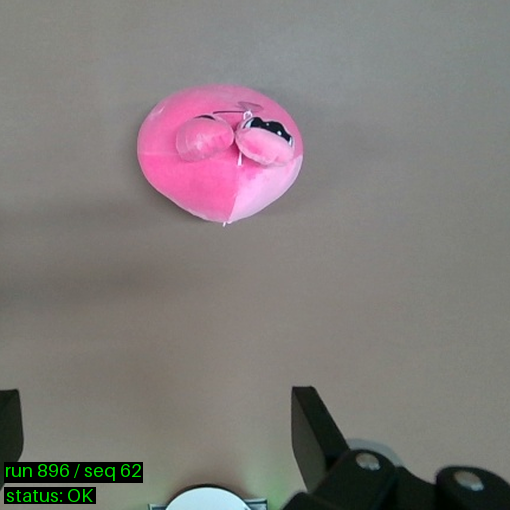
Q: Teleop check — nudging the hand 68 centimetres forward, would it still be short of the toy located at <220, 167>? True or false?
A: False.
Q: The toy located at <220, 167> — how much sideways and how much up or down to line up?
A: Right: 4.6 centimetres and up: 8.5 centimetres.
